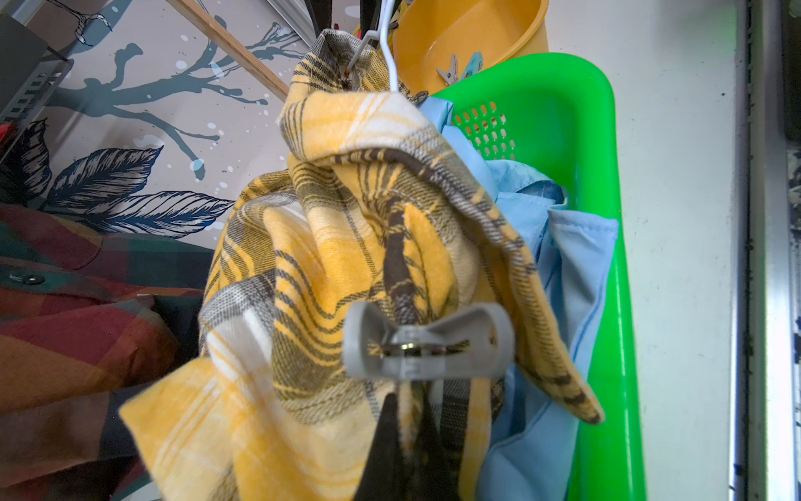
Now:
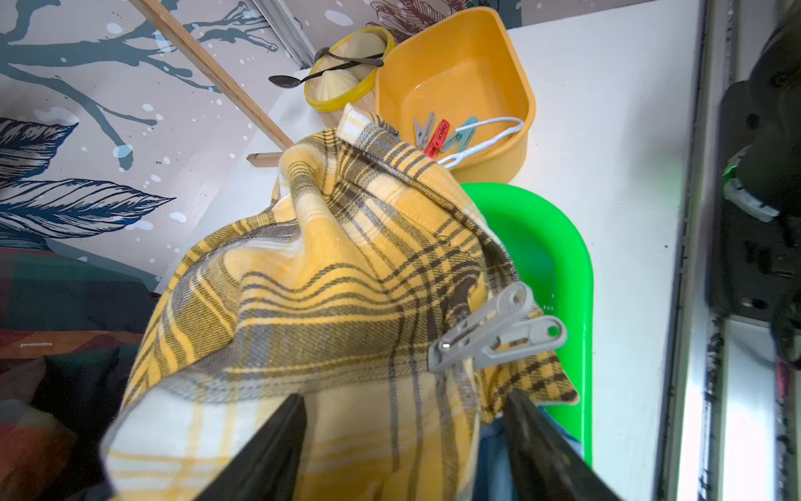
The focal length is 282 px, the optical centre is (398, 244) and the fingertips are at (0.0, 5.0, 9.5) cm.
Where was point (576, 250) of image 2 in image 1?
[595, 87]
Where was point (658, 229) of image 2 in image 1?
[712, 78]
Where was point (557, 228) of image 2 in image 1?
[572, 73]
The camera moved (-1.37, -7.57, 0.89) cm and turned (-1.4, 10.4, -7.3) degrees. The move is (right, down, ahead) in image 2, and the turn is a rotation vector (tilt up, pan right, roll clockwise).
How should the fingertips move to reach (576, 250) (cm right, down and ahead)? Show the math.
Match in image 1: (595, 87)
Lens distortion: small
Without the rotation = (595, 87) rotated by (1.4, -10.4, 7.3) degrees = (545, 116)
Shift in y = 116 - 250 = -134 px
Pixels from centre = 116 - 244 = -128 px
Depth = (focal length * move down - pixels from centre * move ahead) / shift = (282 * (-7.57) - (-128) * 0.89) / (-134) = (-2134.74 - (-113.92)) / (-134) = -2020.82 / (-134) = 15.1 cm
Right of the camera = (x - centre x) * depth / focal length = (576 - 398) * 15.1 / 282 = 9.5 cm
Down from the camera = (y - centre y) * depth / focal length = (250 - 244) * 15.1 / 282 = 0.3 cm
Offset = (right, down, depth) - fingertips = (9.5, 0.3, 15.1) - (0.0, 5.0, 9.5) = (9.5, -4.7, 5.6) cm
Is that point where the fingertips would close? no
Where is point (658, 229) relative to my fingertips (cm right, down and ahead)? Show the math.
Match in image 1: (712, 78)
Lens distortion: small, but non-square pixels can throw off triangulation
Estimated depth ~ 23.1 cm
Right of the camera = (x - centre x) * depth / focal length = (658 - 398) * 23.1 / 282 = 21.3 cm
Down from the camera = (y - centre y) * depth / focal length = (229 - 244) * 23.1 / 282 = -1.2 cm
Offset = (right, down, depth) - fingertips = (21.3, -1.2, 23.1) - (0.0, 5.0, 9.5) = (21.3, -6.2, 13.6) cm
Is that point where the fingertips would close? no
